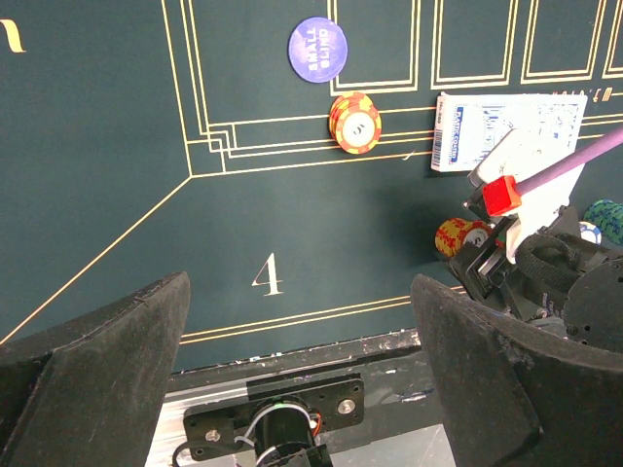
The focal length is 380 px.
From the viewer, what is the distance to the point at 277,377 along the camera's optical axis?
411 millimetres

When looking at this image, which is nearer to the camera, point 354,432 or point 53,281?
point 53,281

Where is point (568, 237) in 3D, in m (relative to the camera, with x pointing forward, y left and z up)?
(0.260, -0.183, -0.001)

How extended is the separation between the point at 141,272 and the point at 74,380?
0.274m

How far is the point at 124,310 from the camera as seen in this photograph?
104 mm

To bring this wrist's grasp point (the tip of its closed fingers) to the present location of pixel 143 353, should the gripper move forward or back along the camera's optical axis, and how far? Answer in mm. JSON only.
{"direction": "back", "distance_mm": 39}

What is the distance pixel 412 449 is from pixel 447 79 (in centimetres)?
44.9

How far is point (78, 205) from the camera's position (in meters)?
0.304

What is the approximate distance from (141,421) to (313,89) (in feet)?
0.900

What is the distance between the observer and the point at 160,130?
299 millimetres

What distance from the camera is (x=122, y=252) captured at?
325 mm

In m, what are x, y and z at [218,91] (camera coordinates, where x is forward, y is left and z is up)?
(0.299, 0.067, 0.114)

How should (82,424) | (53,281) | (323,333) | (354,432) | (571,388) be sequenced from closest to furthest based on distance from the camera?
1. (571,388)
2. (82,424)
3. (53,281)
4. (323,333)
5. (354,432)

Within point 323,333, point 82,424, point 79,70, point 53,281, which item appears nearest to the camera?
point 82,424

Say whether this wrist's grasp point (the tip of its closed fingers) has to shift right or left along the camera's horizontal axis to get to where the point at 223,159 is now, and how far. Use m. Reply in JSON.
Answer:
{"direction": "left", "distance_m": 0.065}

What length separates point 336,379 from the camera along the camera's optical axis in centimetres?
42.8

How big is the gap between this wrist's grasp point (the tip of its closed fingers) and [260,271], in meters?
0.214

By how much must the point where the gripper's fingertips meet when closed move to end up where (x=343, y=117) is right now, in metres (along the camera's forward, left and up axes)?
(0.161, -0.033, 0.115)

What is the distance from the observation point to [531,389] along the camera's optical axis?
7.2cm

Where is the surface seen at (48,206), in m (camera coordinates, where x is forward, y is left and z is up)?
(0.300, 0.204, 0.024)

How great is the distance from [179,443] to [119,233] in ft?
0.809

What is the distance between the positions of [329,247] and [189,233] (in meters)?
0.130

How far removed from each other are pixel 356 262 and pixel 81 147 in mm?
258

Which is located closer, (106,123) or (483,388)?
(483,388)

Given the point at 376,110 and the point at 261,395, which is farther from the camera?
the point at 261,395

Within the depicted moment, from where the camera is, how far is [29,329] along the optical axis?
0.330 metres

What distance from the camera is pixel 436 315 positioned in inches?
4.89
